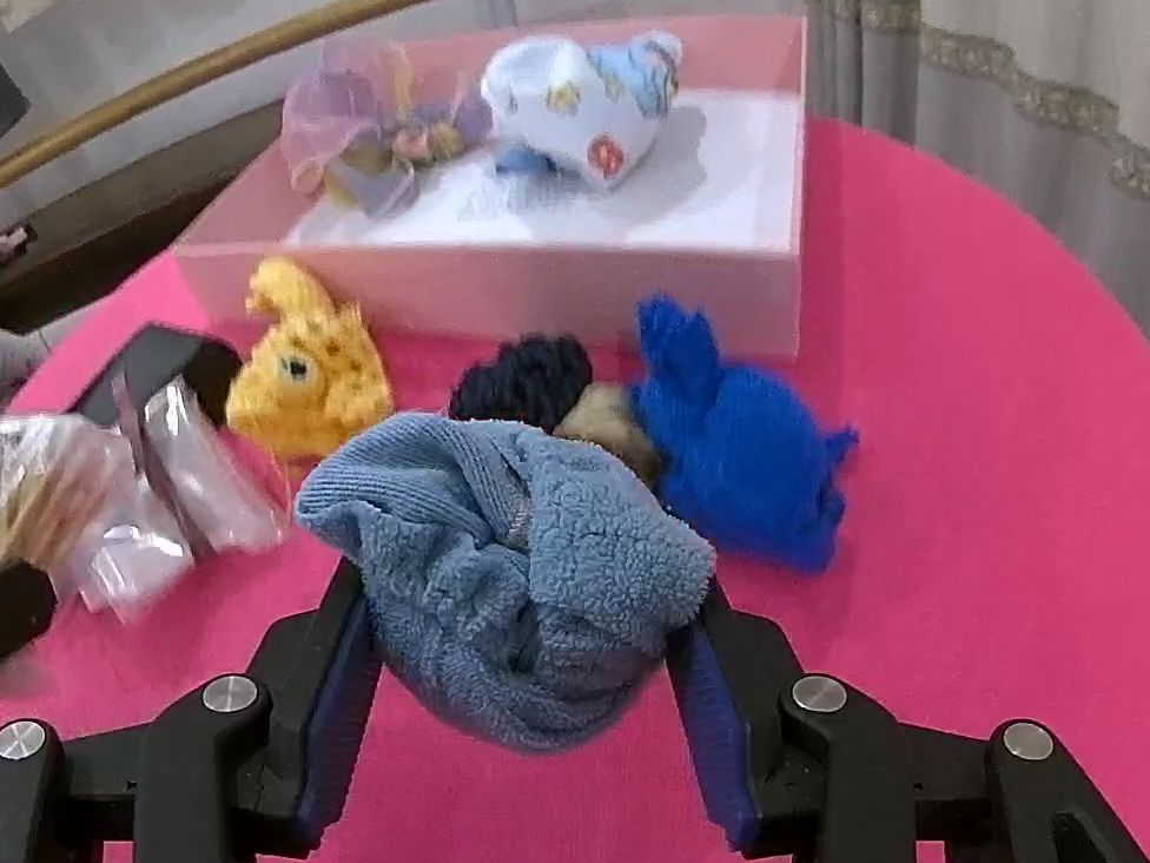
Prompt: which is narrower irl: the printed white cloth @ column 588, row 110 or the light blue fleece cloth @ column 517, row 570?
a: the light blue fleece cloth b: the printed white cloth
Response: a

Prompt: As seen in the frame, should the light blue fleece cloth @ column 517, row 570 be carried up or down to reach the pink box @ column 529, row 287?
a: down b: up
Response: b

Prompt: In this wrist-camera image, is the pink box @ column 529, row 287 farther from the camera than the light blue fleece cloth @ column 517, row 570 or closer to it?
a: closer b: farther
Response: b

Prompt: Is the light blue fleece cloth @ column 517, row 570 supposed to come closer to the camera or go farther from the camera to get to the printed white cloth @ column 588, row 110?
a: farther b: closer
Response: a

